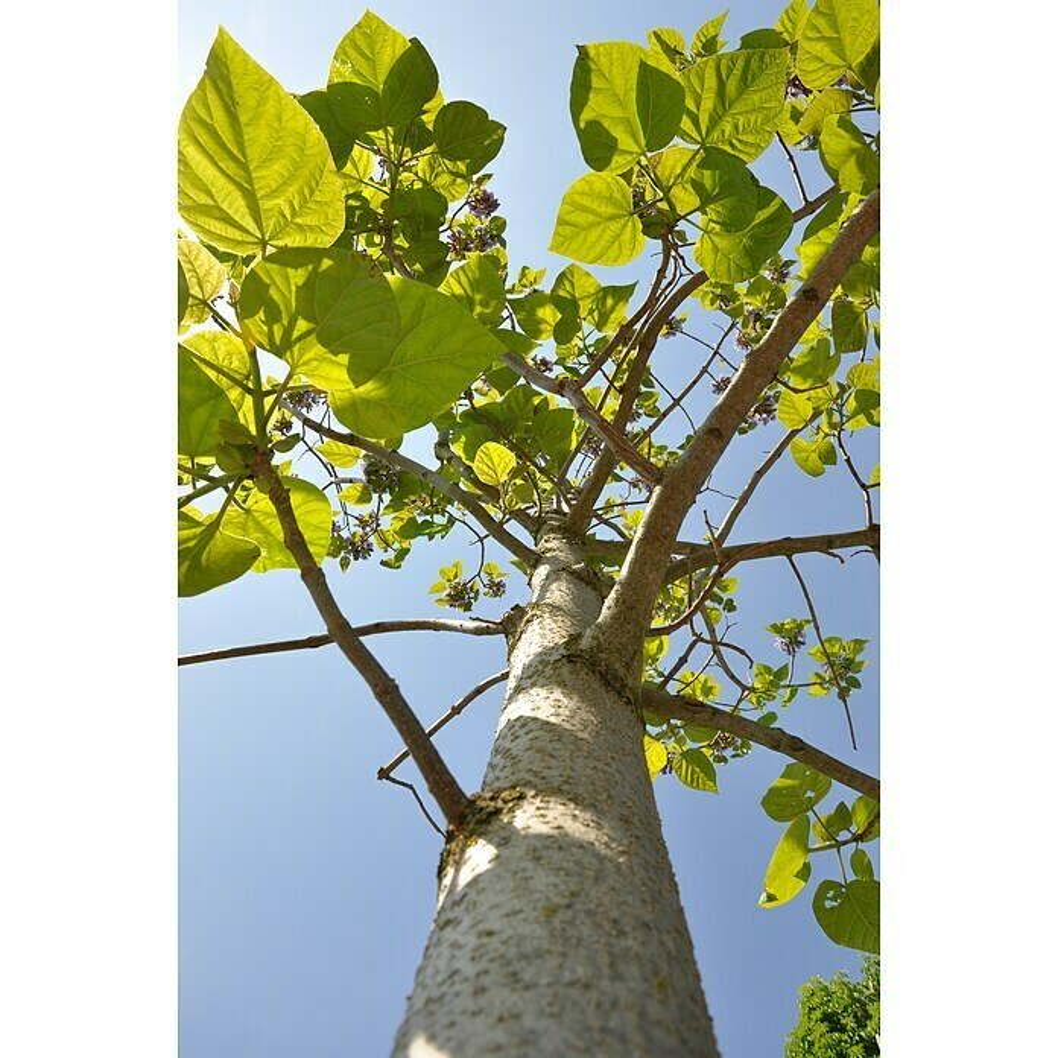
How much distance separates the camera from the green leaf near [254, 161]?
117.8 centimetres

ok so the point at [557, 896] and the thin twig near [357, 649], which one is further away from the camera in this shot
the thin twig near [357, 649]

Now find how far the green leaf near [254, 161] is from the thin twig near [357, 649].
53.0 centimetres

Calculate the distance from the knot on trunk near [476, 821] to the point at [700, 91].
111.9 centimetres

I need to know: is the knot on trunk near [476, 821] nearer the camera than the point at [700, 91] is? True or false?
true

